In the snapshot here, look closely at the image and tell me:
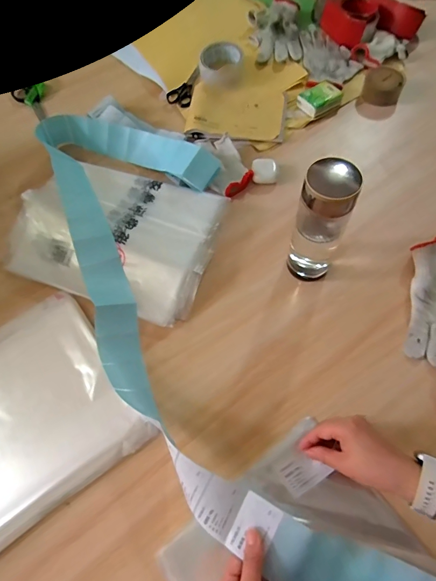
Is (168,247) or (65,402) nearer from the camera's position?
(65,402)

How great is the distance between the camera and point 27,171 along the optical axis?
68.5 cm

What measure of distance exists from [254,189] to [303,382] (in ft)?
1.109

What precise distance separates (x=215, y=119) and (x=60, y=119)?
0.946 ft

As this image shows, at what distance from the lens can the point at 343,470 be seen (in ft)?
1.317

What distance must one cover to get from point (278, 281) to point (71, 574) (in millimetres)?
454

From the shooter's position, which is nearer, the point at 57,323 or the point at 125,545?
the point at 125,545

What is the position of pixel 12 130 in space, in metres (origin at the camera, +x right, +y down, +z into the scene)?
(-0.398, -0.309, 0.712)

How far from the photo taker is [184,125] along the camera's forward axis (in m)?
0.719

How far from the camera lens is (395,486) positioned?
0.371 meters

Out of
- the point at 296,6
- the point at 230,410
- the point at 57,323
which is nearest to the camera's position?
the point at 230,410

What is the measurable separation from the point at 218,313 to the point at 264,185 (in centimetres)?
25.4

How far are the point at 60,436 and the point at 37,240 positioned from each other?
1.010 ft

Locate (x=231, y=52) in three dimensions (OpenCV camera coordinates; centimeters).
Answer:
(2.7, -48.1, 74.2)

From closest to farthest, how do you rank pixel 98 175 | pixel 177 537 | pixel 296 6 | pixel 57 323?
pixel 177 537 → pixel 57 323 → pixel 98 175 → pixel 296 6

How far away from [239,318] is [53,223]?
33.6cm

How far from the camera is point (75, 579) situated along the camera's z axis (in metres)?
0.419

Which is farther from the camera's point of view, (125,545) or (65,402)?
(65,402)

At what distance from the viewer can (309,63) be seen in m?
0.755

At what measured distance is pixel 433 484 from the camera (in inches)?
13.78

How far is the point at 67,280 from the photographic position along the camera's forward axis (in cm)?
56.6

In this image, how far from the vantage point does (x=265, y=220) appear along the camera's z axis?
2.006 feet

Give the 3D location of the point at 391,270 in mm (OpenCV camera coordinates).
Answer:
(268, -30, 568)
